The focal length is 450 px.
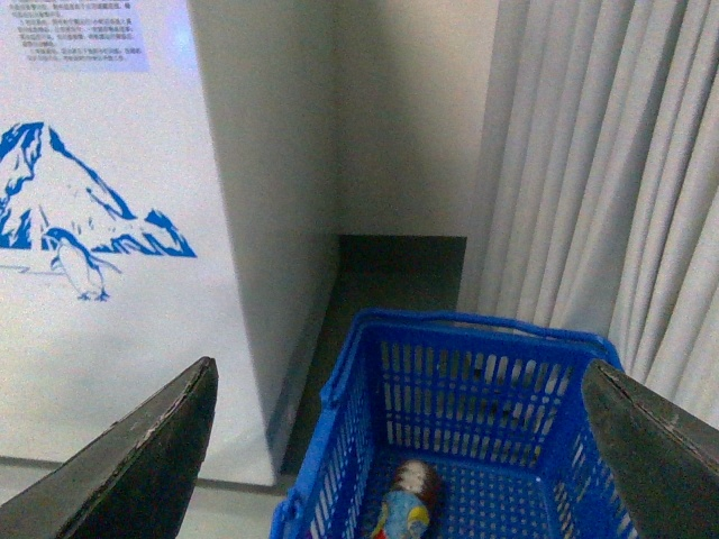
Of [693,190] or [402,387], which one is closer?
[693,190]

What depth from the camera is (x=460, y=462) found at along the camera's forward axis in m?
0.66

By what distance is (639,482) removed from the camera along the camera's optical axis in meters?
0.08

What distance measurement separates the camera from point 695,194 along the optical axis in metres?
0.36

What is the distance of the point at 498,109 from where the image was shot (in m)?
0.60

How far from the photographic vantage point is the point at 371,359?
1.949 feet

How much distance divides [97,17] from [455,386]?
21.82 inches

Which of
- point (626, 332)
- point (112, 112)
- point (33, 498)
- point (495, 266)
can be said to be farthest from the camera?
point (495, 266)

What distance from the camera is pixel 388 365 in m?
0.61

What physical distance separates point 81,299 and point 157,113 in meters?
0.21

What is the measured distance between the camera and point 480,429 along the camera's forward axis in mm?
642

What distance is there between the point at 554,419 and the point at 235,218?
1.583 ft

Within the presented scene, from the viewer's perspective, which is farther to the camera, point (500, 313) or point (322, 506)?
point (500, 313)

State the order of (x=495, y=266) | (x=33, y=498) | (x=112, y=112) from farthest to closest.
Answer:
(x=495, y=266) → (x=112, y=112) → (x=33, y=498)

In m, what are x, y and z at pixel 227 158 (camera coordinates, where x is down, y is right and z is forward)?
(-0.097, -0.110, 0.371)

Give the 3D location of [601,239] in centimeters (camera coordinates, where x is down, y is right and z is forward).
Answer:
(-3.9, 26.8, 49.3)

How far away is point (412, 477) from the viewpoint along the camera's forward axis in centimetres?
59.2

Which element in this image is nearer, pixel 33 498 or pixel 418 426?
pixel 33 498

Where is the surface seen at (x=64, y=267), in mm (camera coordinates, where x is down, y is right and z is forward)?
(-7, -280, 421)

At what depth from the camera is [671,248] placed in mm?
389

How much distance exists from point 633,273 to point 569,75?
239 millimetres

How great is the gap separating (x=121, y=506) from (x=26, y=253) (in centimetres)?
45.1

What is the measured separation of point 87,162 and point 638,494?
413 mm
